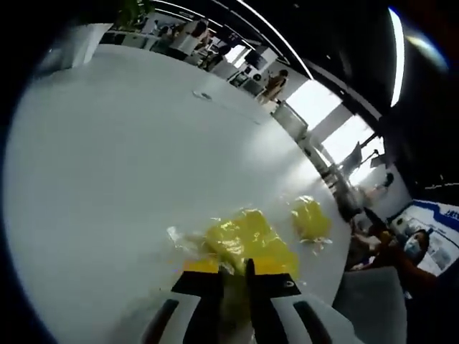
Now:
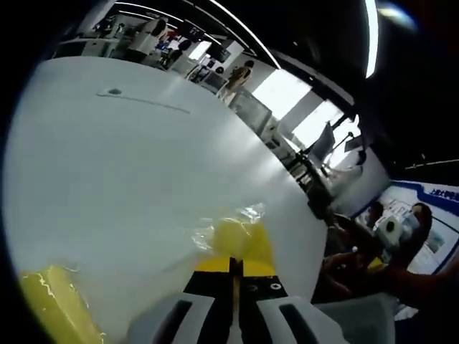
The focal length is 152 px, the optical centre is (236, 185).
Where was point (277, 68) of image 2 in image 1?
[309, 78]
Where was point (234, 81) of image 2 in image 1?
[270, 89]
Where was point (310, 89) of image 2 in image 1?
[340, 103]
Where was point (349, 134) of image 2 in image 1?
[375, 151]
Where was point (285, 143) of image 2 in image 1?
[316, 154]
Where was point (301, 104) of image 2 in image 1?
[332, 116]
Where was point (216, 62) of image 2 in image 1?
[252, 69]
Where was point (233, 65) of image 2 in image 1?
[267, 71]
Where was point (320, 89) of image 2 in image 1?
[350, 103]
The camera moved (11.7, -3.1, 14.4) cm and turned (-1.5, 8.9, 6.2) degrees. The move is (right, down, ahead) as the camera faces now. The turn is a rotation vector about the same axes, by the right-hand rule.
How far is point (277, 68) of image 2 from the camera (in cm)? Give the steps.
Same point in image 1: (309, 78)
Lens distortion: too large to triangulate
Depth by eye ≈ 400.6 cm
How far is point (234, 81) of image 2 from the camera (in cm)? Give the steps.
Same point in image 1: (270, 89)
Lens distortion: too large to triangulate
Depth by eye ≈ 265.0 cm
